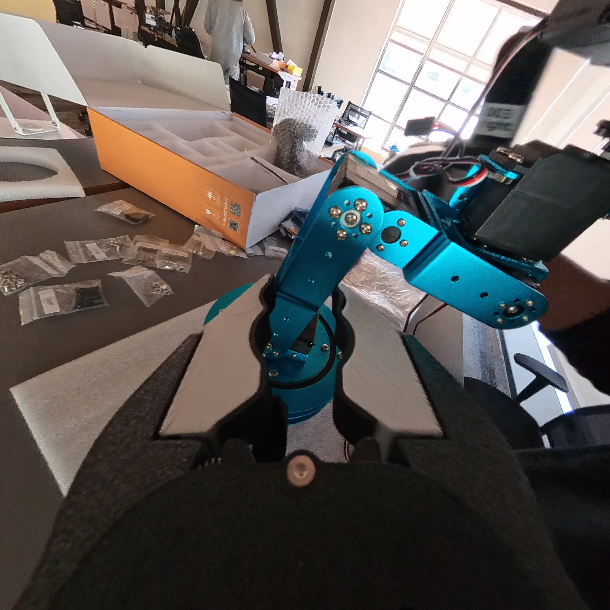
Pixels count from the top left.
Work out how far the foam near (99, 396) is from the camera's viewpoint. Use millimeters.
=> 200 millimeters
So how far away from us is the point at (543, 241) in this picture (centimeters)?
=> 10.8 centimeters
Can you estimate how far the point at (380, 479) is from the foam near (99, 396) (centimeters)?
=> 23.4 centimeters
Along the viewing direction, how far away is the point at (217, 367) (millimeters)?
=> 79 millimeters
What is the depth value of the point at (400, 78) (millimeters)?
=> 4900 millimeters
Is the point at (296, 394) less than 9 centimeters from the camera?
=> no
